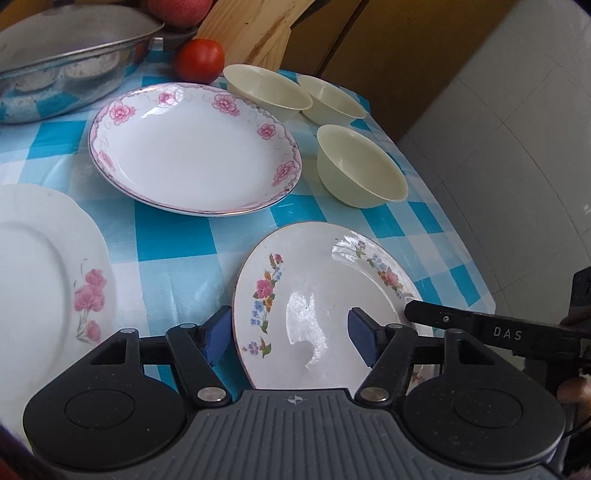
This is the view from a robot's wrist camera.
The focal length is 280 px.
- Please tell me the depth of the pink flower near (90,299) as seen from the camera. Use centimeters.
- 11.8cm
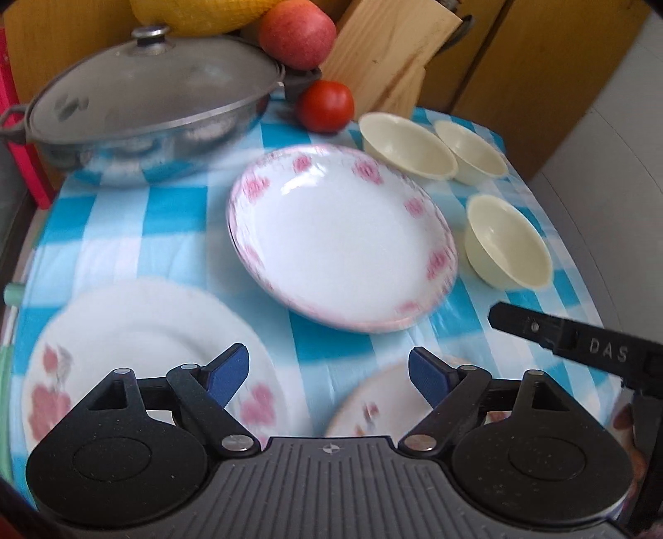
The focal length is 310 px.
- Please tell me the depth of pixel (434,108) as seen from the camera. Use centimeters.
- 47.1cm
